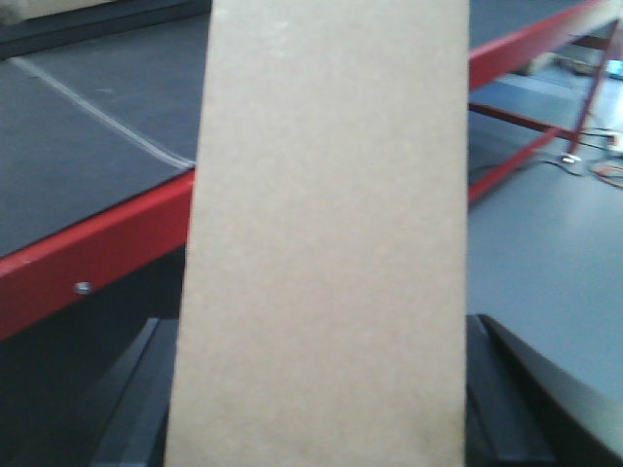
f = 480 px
Operator: Quick one: depth of the spot at x=223, y=341, in m? Round it. Just the number.
Robot: 0.08
Operator: Please report the distance between the lens and the spot at x=448, y=133. Measure in m. Round it. Just the number.
Robot: 0.09
Operator: Report the point-to-point distance between the spot at x=453, y=147 and the spot at x=223, y=341. Measure in m. Round it. Just the number.
Robot: 0.06
Operator: Work out how far the spot at x=351, y=221 is from the camera's viewpoint. Measure in m. Round it. Just the number.
Robot: 0.09
Operator: Between the spot at x=264, y=149 and the spot at x=448, y=133, how far is it, in m? Round it. Just the number.
Robot: 0.03
Operator: If I'm looking through this camera, how far away is the spot at x=453, y=147, in m? Round it. Just the number.
Robot: 0.09
Operator: Tell me the distance between the camera and the spot at x=231, y=163. Measure in m. Round it. Just the number.
Robot: 0.09
Operator: How far into the scene is the spot at x=264, y=149, counting from the camera, in m? Round it. Just the number.
Robot: 0.09
